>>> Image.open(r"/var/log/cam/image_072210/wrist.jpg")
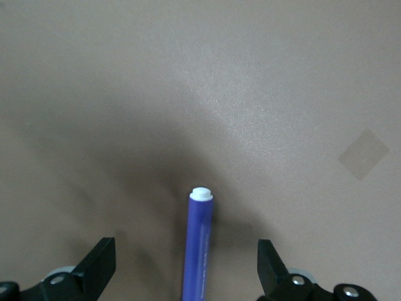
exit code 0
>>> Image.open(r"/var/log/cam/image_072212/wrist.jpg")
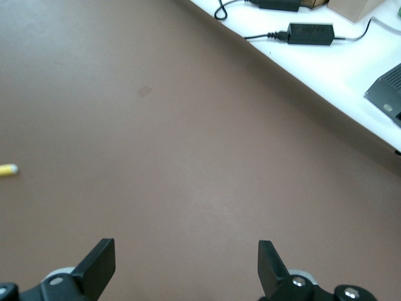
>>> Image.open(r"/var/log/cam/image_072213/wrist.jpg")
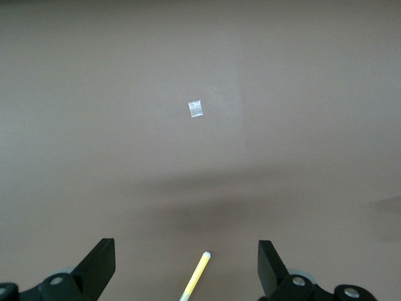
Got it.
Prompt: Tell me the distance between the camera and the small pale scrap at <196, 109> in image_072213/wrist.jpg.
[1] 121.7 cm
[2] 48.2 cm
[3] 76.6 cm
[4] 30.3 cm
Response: 2

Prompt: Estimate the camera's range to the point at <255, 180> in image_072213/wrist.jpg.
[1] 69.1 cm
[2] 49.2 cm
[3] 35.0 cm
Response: 2

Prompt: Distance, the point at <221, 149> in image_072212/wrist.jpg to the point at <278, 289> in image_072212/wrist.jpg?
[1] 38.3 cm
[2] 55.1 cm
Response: 1

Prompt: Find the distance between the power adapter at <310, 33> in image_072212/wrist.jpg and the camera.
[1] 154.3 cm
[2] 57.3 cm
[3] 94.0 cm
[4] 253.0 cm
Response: 2

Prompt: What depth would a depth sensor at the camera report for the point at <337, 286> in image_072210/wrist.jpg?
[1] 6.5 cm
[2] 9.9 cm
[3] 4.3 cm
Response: 2

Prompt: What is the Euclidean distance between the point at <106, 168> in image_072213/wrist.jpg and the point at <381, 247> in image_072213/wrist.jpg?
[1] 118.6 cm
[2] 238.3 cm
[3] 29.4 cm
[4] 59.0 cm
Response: 4

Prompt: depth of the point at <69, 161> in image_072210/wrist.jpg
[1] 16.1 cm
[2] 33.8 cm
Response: 1

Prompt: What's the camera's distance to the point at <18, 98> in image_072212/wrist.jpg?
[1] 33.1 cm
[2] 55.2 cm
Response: 2

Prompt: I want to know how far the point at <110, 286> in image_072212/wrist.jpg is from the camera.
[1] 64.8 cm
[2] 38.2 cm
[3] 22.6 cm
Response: 2

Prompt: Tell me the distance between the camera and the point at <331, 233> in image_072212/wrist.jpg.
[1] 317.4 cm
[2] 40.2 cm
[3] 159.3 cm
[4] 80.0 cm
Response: 2

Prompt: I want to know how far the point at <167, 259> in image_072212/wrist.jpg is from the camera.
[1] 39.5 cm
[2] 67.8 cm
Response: 1

